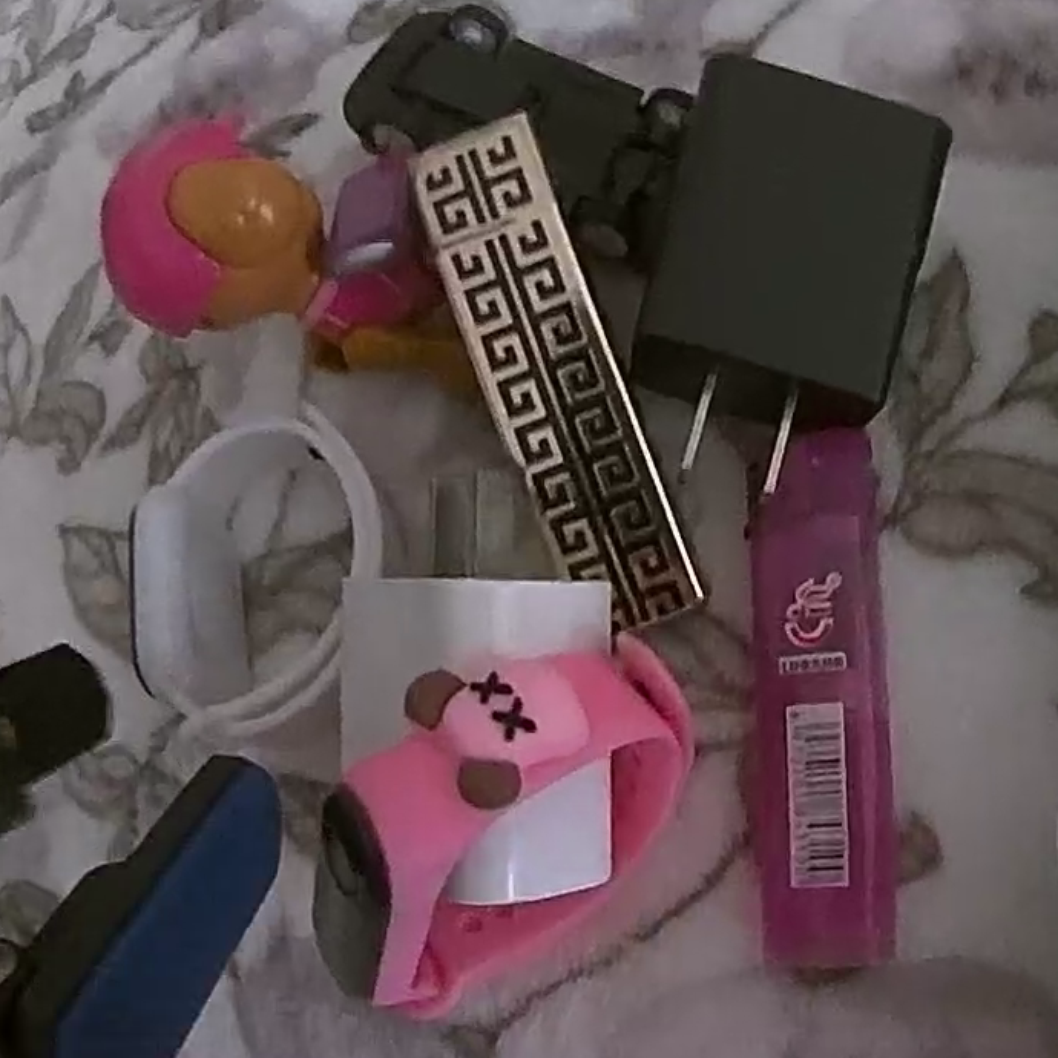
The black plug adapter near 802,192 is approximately 37 millimetres in width.
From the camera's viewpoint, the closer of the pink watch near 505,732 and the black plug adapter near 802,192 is the pink watch.
